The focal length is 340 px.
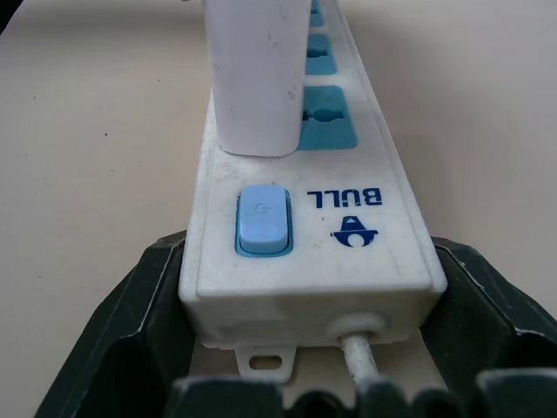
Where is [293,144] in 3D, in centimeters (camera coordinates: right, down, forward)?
(0.5, -1.7, 9.2)

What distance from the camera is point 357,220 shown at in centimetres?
7.9

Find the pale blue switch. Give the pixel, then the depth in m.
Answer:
(260,219), 0.075 m

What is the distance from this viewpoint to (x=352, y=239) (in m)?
0.075

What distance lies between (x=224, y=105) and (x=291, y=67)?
0.061ft

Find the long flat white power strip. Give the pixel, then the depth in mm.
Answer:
[348,226], 78 mm

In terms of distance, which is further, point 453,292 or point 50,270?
point 50,270

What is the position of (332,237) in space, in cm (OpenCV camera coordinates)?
(1.3, 0.6, 7.6)

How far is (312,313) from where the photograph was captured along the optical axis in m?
0.073

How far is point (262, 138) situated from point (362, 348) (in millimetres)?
56

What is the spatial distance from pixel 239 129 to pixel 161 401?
0.062 m

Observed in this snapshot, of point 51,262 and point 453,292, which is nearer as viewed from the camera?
point 453,292

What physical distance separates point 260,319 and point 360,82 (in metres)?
0.088

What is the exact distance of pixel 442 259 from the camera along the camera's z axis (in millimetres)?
75

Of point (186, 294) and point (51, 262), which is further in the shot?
point (51, 262)

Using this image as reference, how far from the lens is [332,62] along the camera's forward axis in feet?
0.419

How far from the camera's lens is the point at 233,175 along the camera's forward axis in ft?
0.290

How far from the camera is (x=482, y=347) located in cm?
6.4

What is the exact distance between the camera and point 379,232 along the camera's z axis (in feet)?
0.249
